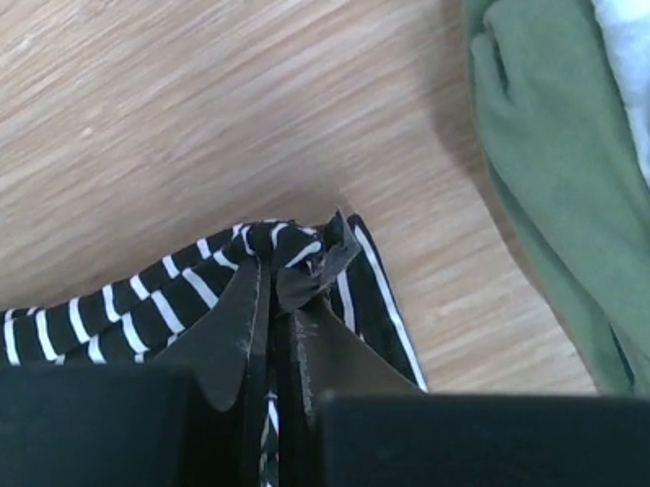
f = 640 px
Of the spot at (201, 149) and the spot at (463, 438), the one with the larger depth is the spot at (201, 149).
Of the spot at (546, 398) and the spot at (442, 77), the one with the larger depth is the spot at (442, 77).
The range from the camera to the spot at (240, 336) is 97mm.
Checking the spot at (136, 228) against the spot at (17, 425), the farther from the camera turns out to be the spot at (136, 228).
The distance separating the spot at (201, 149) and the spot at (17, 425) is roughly 192mm.
